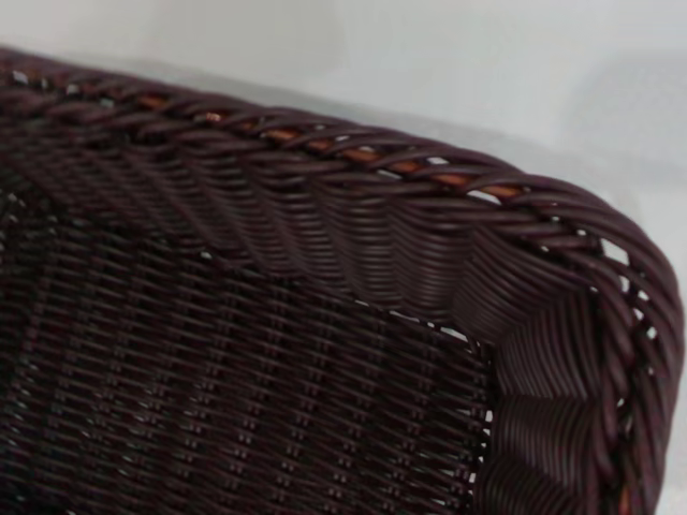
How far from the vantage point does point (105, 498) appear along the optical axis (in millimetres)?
282

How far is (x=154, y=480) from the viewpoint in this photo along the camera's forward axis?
280 millimetres

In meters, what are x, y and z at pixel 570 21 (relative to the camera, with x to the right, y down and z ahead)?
(0.102, -0.110, 0.304)

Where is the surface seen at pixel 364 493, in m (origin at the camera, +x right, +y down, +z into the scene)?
(0.006, 0.097, 0.271)

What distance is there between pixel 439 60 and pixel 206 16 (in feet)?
0.38

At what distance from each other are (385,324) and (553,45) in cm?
15.0

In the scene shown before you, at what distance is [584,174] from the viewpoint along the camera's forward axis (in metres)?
0.29

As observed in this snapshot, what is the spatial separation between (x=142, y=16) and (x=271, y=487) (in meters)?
0.23

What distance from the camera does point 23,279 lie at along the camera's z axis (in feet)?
1.00

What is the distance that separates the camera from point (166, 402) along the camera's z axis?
286 millimetres

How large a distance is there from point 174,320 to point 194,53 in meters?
0.13

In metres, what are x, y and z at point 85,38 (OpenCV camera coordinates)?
(-0.130, -0.109, 0.323)

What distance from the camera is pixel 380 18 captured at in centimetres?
31.2

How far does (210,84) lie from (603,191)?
0.611 feet

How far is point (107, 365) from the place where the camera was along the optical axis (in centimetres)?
29.2

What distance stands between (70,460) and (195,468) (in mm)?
57

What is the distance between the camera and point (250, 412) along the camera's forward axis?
0.28 m

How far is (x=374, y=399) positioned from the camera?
0.28 meters
